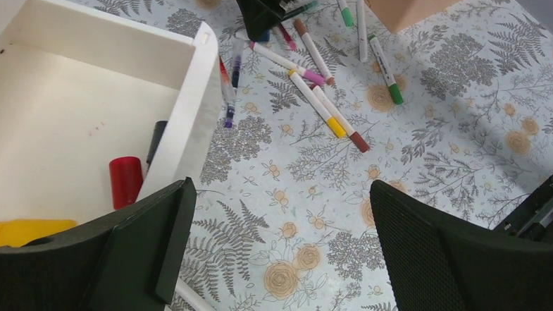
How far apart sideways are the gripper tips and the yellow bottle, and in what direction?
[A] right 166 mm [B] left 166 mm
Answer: [B] left 166 mm
